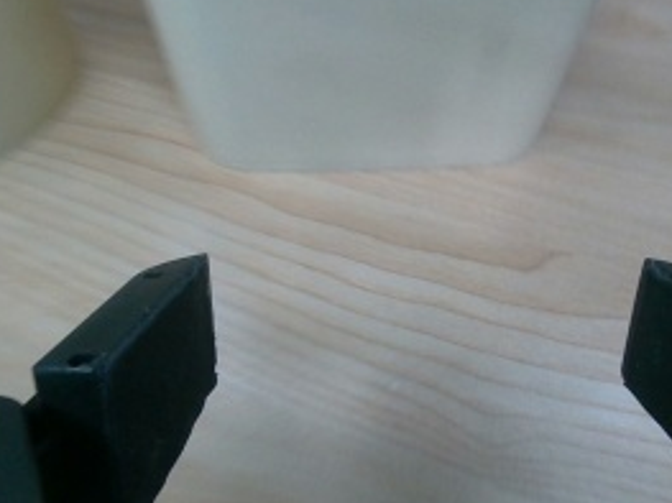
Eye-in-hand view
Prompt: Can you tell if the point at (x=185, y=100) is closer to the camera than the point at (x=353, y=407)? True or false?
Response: false

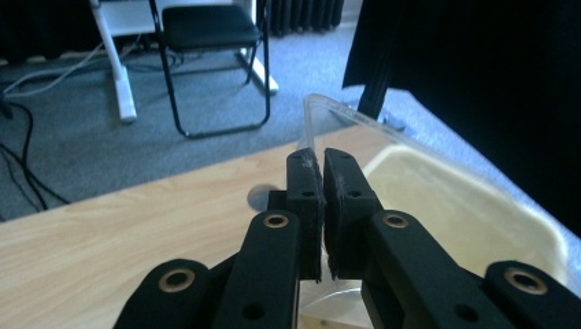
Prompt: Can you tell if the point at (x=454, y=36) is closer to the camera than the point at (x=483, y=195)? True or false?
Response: false

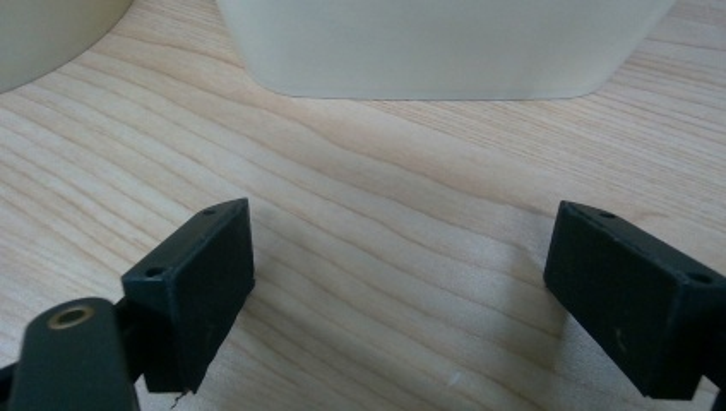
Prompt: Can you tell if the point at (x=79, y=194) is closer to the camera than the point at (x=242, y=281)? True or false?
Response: false

